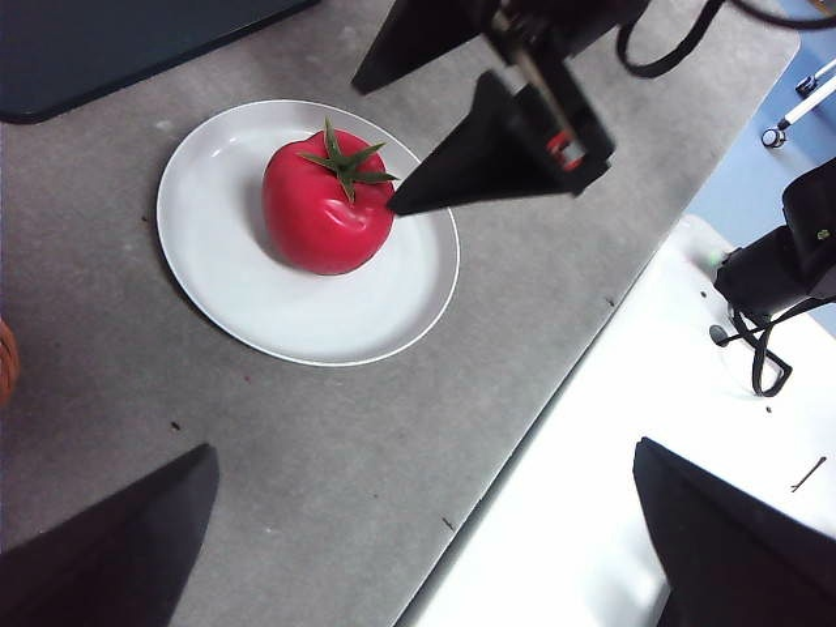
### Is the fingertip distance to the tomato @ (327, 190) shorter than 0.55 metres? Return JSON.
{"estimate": true}

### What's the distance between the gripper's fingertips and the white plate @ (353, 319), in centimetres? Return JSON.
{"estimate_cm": 25.4}

